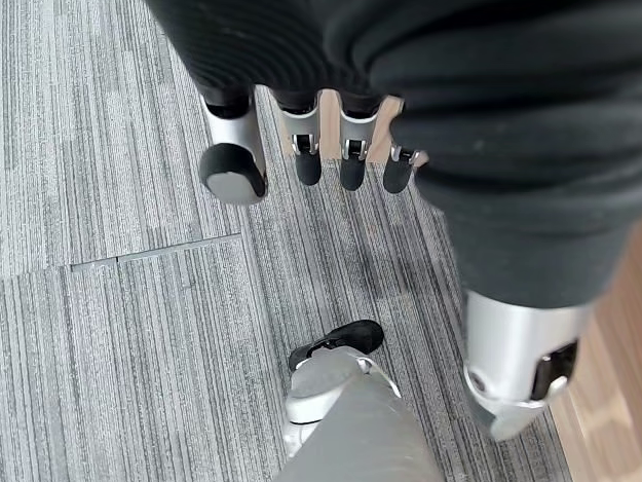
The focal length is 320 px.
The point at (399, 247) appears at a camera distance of 66.6 cm.
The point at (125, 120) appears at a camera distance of 69.6 cm.
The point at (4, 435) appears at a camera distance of 53.1 cm.
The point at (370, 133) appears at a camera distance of 16.0 cm.
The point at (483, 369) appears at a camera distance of 7.4 cm.
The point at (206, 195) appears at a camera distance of 66.5 cm.
